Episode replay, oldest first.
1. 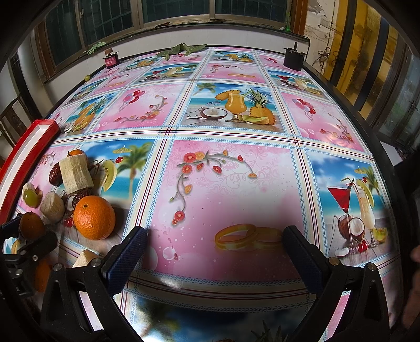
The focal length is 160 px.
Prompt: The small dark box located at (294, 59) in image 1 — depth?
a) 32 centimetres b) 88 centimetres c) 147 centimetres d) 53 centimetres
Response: a

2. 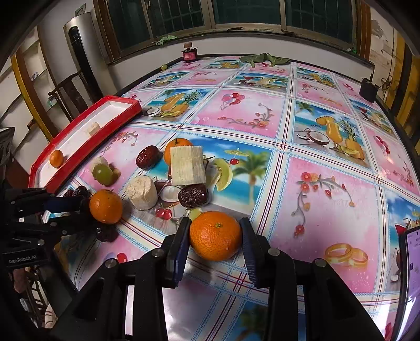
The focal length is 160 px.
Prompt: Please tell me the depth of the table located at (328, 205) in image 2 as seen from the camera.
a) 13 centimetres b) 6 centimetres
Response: a

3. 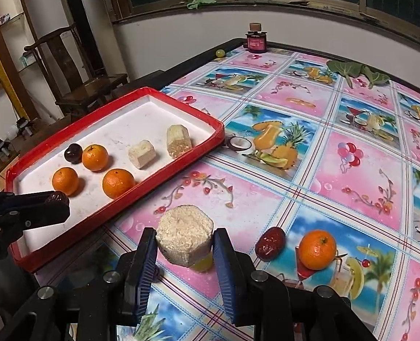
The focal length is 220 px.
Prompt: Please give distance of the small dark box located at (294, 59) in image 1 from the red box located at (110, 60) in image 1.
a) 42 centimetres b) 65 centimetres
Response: b

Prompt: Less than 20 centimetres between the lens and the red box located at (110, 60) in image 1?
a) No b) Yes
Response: a

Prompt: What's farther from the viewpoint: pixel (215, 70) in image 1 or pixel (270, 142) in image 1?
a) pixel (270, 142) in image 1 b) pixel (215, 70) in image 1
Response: b

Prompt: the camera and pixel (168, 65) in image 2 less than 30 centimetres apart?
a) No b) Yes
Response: a

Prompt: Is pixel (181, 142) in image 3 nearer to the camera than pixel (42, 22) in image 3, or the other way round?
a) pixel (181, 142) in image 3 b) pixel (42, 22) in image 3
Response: a

